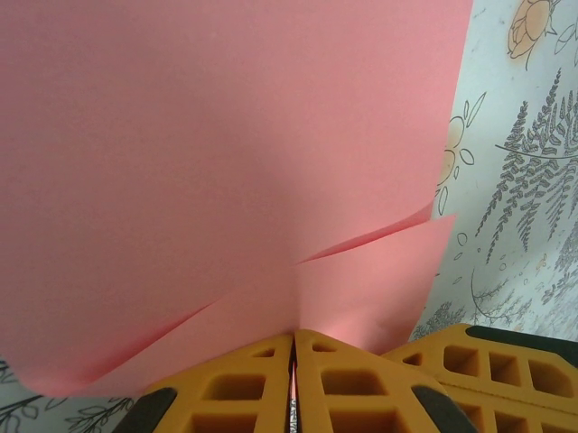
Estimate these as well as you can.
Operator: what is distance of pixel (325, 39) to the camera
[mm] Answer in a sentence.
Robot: Looking through the camera, pixel (325, 39) is about 60 millimeters away.
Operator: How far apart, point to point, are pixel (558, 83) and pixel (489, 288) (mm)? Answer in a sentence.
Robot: The vector from pixel (558, 83) to pixel (489, 288) has a length of 96 millimeters.
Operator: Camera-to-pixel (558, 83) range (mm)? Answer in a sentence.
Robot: From the lens, pixel (558, 83) is about 120 millimeters away.
